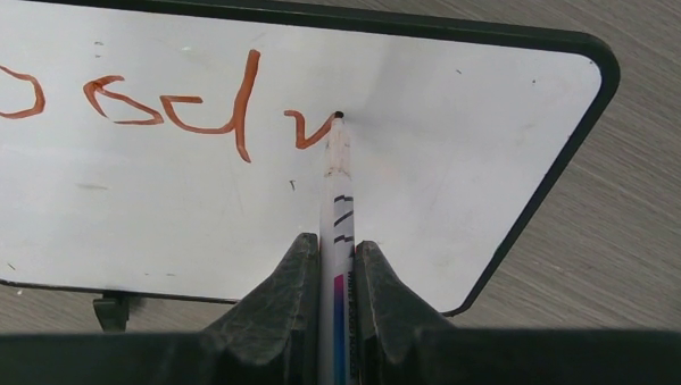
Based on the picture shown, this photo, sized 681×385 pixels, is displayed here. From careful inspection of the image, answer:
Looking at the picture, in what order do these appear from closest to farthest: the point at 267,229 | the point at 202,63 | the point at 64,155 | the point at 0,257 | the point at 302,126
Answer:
the point at 202,63 → the point at 302,126 → the point at 64,155 → the point at 267,229 → the point at 0,257

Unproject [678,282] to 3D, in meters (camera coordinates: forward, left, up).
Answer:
(0.356, -0.250, -0.066)

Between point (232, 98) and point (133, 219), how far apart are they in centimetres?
10.3

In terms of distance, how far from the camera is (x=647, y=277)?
354 millimetres

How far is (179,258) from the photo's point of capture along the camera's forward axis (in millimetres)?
269

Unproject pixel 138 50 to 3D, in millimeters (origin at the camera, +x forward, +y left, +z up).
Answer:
(158, 65, 46)

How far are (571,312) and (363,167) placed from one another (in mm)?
242

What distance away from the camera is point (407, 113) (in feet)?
0.57

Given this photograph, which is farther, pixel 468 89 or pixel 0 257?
pixel 0 257

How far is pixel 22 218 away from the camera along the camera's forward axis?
245mm

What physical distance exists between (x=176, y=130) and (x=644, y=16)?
1.069 ft

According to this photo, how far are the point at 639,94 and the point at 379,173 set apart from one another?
24.7 centimetres

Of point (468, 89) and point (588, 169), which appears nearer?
point (468, 89)

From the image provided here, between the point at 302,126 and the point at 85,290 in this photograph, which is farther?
the point at 85,290

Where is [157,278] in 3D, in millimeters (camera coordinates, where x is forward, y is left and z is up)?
(290, 107, -51)

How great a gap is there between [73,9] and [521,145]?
15.7 centimetres

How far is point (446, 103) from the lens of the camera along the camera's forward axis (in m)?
0.17

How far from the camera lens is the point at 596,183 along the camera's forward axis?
344 mm

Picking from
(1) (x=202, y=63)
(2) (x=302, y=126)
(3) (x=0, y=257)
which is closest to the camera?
(1) (x=202, y=63)

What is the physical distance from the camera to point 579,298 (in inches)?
13.86

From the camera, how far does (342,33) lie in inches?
5.88

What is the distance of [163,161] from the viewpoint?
203 mm

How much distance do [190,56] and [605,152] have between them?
0.981 feet
